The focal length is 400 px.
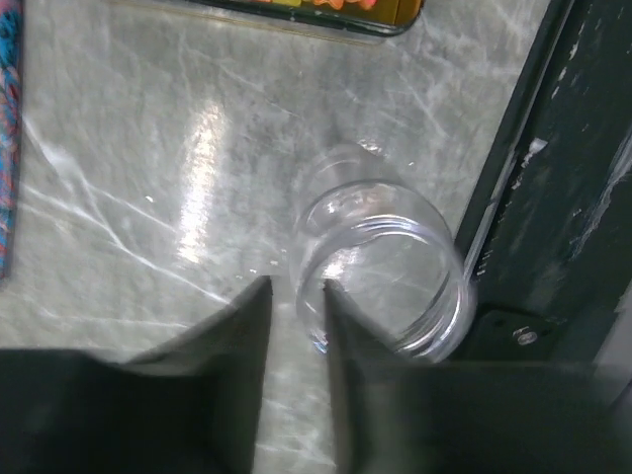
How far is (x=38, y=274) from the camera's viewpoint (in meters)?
0.260

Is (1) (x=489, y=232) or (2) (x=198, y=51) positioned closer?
(2) (x=198, y=51)

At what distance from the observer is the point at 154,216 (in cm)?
25.4

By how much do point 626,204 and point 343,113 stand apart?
208 millimetres

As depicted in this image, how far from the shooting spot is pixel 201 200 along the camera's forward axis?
0.253 meters

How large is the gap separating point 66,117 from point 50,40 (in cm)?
4.1

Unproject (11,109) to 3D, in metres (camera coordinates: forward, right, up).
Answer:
(0.219, -0.171, 0.071)

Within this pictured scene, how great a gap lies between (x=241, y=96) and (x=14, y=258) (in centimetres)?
18.2

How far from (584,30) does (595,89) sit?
36 mm

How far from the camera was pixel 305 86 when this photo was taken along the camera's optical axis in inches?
9.28

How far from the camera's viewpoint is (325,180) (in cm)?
25.5

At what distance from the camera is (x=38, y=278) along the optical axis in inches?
10.28

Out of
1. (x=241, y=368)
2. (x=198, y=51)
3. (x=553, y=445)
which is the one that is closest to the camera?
(x=553, y=445)

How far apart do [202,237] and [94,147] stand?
3.30 inches

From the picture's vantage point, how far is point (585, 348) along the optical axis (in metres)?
0.317

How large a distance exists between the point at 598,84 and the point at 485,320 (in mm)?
172

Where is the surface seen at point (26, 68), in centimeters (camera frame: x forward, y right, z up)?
(21.9, -16.2, 9.5)

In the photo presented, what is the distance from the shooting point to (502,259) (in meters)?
0.285

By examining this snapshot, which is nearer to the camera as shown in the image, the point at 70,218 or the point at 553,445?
the point at 553,445

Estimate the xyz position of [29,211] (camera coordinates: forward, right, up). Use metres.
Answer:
(0.246, -0.180, 0.016)

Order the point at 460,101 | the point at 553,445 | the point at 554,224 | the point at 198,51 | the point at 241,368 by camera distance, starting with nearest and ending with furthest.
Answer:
the point at 553,445 → the point at 241,368 → the point at 198,51 → the point at 460,101 → the point at 554,224

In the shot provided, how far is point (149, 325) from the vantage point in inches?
11.03

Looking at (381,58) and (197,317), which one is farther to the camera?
(197,317)
